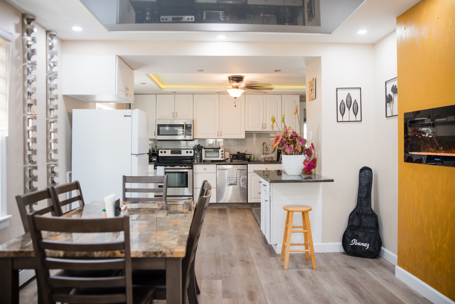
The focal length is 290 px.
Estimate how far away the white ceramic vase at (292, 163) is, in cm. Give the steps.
Edges: (281, 165), (304, 165)
True size ~ 26.2 cm
Size in pixels = 304 - 281 = 23 px
Distance = focal length * true size / size in pixels = 290 * 26.2 / 23 = 330.3 cm
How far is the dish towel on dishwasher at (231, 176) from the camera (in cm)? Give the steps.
Edges: (231, 168), (231, 185)
True size ~ 33.3 cm
Size in pixels = 185 - 168 = 17 px
Distance = focal length * true size / size in pixels = 290 * 33.3 / 17 = 568.1 cm
